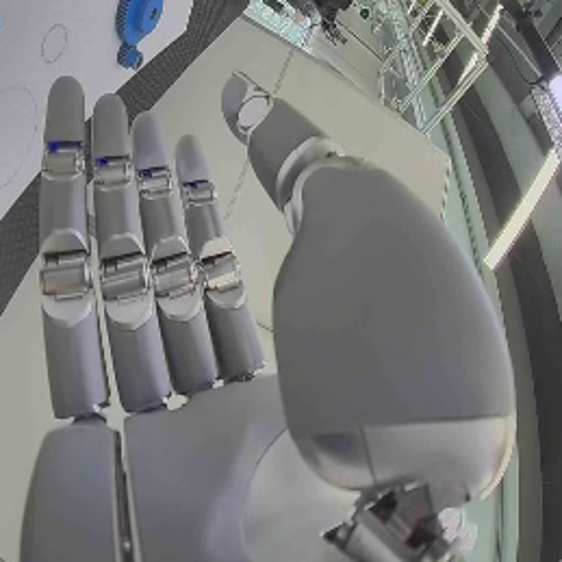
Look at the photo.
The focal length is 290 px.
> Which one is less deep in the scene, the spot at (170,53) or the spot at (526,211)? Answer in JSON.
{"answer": "spot at (170,53)"}
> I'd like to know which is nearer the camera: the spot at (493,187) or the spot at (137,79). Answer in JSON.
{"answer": "spot at (137,79)"}
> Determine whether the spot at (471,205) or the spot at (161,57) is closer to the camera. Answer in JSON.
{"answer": "spot at (161,57)"}
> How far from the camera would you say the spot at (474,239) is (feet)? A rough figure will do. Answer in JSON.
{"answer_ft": 7}
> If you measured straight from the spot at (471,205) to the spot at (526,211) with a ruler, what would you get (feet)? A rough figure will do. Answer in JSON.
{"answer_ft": 3}
